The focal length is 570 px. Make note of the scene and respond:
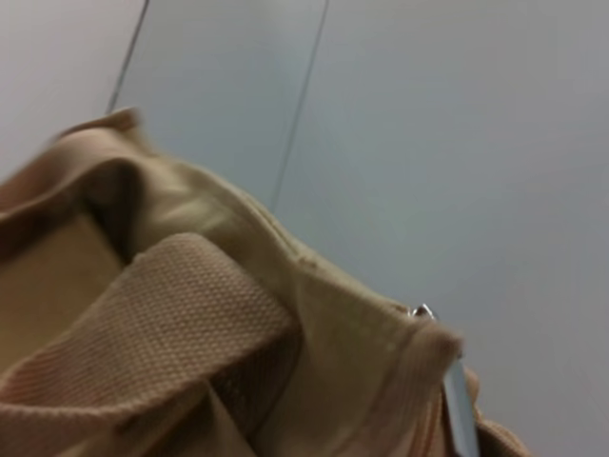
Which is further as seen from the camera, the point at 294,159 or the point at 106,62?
the point at 106,62

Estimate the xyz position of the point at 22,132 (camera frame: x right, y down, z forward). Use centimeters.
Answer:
(-41.8, -14.1, 84.3)

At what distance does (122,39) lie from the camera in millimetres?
952

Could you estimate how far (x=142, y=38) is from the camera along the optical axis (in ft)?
3.117

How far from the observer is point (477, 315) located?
53.1cm

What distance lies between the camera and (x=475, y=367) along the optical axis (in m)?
0.518

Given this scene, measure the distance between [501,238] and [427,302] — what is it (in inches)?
3.64

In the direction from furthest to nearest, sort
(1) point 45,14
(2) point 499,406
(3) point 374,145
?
1. (1) point 45,14
2. (3) point 374,145
3. (2) point 499,406

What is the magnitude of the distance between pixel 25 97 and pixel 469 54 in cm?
62.4

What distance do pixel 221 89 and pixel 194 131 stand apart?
0.070 meters

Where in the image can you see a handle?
(172, 315)

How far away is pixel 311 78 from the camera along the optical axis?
28.58 inches

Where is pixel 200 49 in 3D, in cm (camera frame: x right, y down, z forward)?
(-16.5, -26.9, 86.3)

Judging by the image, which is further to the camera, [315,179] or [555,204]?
[315,179]

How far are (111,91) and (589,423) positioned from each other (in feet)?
2.702

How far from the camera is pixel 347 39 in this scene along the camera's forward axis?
709 millimetres

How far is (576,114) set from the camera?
0.528m

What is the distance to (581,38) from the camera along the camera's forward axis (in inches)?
21.46
